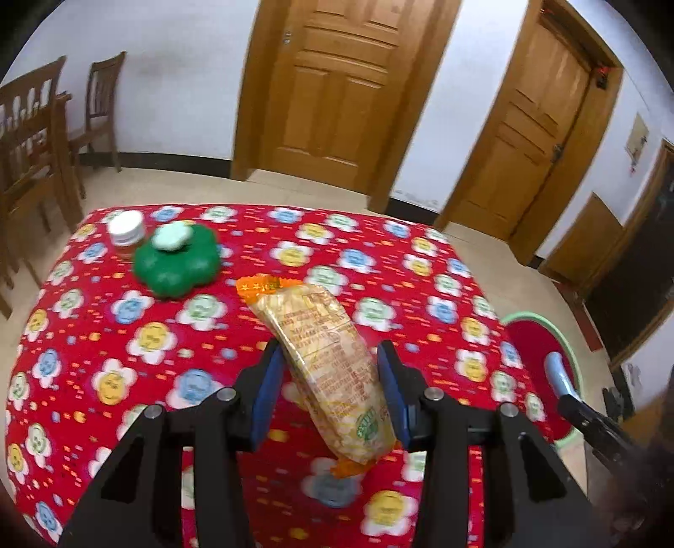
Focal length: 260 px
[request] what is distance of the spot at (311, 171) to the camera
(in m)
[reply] 1.603
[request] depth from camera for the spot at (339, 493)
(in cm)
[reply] 12.6
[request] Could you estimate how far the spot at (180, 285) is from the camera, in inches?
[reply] 7.8
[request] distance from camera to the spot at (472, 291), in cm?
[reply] 31.2
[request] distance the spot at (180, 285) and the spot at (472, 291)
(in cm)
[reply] 33.8
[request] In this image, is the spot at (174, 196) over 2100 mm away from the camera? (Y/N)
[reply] N
